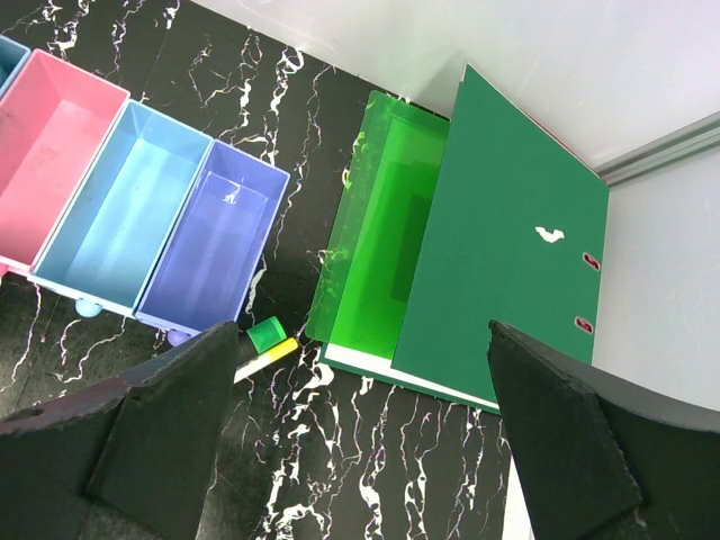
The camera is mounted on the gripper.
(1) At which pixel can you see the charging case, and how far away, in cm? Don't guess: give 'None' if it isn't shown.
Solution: None
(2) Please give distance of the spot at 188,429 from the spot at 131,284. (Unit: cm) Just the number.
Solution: 34.3
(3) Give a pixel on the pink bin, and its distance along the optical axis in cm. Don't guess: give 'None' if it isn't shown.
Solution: 51,135, 40.1 cm
